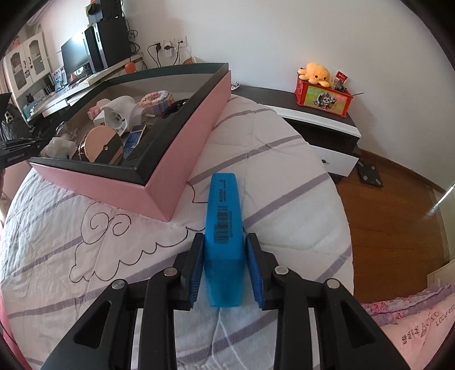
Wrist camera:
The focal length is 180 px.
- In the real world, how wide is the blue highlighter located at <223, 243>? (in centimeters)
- 2.4 cm
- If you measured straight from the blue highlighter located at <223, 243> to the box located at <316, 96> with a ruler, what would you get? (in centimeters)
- 102.4 cm
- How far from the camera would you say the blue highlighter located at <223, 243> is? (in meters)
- 0.104 m
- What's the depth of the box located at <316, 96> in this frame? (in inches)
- 30.4 in
